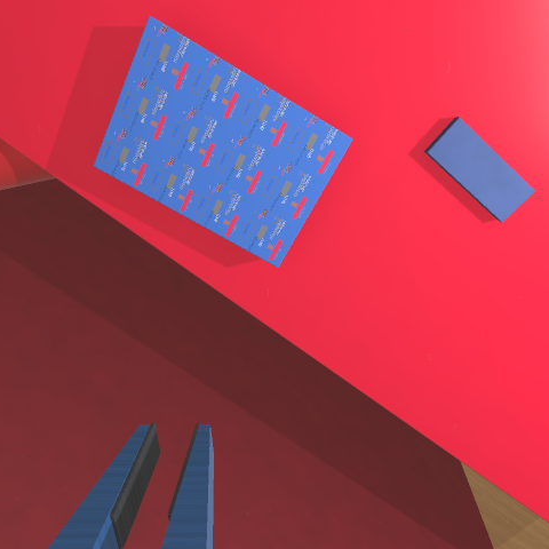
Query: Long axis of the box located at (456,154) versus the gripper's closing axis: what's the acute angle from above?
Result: 40 degrees
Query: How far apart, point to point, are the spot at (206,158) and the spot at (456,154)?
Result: 0.263 m
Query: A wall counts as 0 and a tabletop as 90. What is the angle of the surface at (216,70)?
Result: 90 degrees
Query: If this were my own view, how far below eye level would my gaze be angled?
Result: 69 degrees
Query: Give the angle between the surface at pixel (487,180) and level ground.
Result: 0 degrees
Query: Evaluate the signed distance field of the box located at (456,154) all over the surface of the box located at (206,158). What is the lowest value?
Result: 0.082 m
